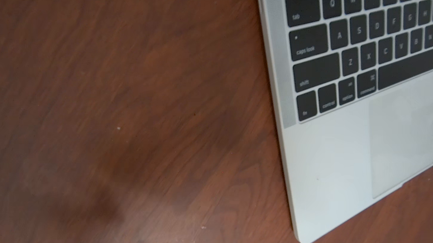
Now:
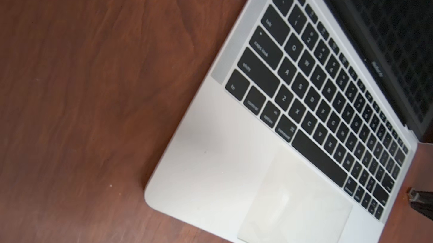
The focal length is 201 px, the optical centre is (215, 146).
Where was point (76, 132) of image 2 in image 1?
[88, 51]
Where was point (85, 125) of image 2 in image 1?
[100, 45]
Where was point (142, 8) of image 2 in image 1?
out of view
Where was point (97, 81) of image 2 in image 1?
out of view
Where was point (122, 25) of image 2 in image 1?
out of view
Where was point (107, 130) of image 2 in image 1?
[124, 58]
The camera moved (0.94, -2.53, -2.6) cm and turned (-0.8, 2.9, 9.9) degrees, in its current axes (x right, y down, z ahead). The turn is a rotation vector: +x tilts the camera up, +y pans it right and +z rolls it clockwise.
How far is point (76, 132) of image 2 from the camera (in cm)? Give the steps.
Match in image 1: (88, 51)
Lens distortion: small, but non-square pixels can throw off triangulation
Depth ~ 12.0 cm
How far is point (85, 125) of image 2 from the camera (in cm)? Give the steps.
Match in image 1: (100, 45)
Lens distortion: small, but non-square pixels can throw off triangulation
Depth ~ 12.1 cm
